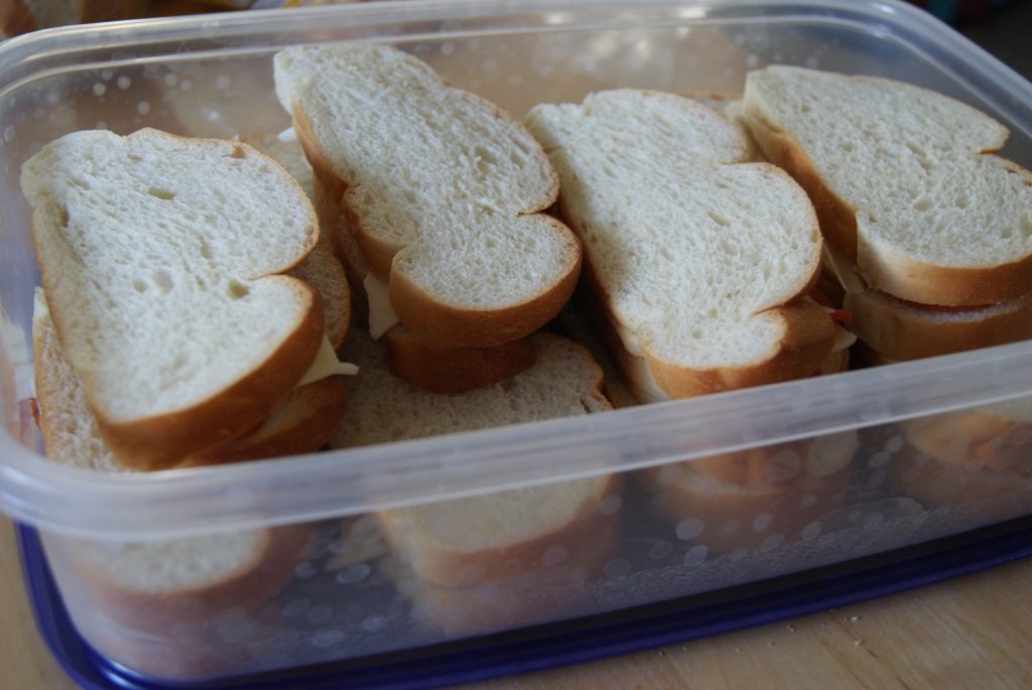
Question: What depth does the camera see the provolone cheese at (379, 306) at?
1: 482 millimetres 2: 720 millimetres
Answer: 1: 482 millimetres

